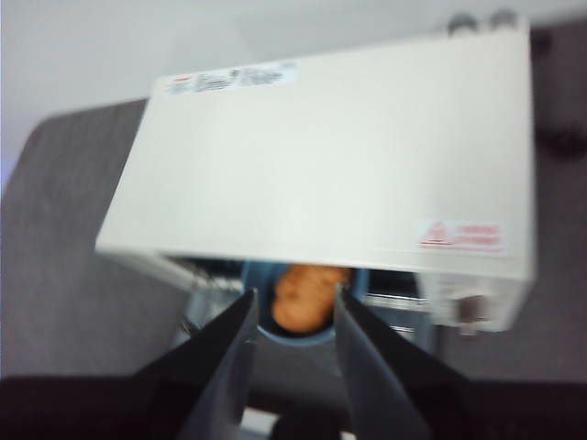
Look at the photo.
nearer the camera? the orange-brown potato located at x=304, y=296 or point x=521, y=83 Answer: Point x=521, y=83.
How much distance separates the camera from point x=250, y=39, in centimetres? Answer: About 61.9 centimetres.
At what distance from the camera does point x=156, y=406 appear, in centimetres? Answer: About 6.1 centimetres.
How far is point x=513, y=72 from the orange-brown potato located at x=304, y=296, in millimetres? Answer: About 231 millimetres.
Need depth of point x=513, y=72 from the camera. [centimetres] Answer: About 29.3 centimetres.
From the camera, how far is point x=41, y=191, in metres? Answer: About 0.745 metres.
